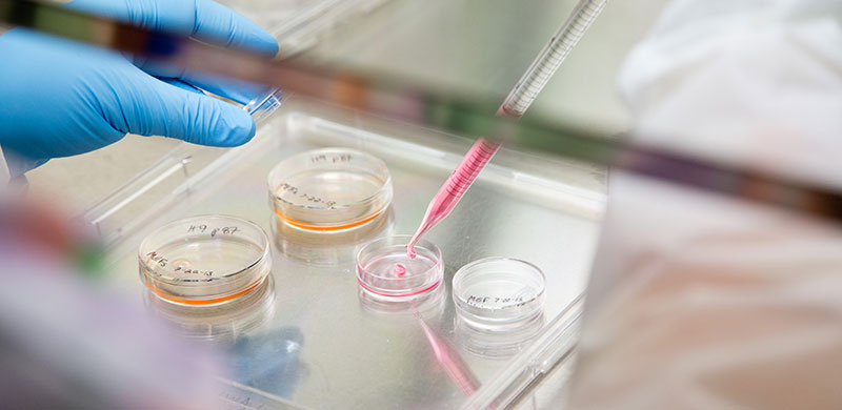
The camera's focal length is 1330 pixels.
Question: How far away from the viewer does the petri dish with pink liquid at (399, 268) sit (centimeters)?
Answer: 57.5

Question: Need the closer of pixel (0, 315) and the petri dish at (204, 260) to the camera.
Answer: pixel (0, 315)

Question: Where along the depth axis is pixel (625, 237), counting from the camera (centimeters)?
Answer: 39.1

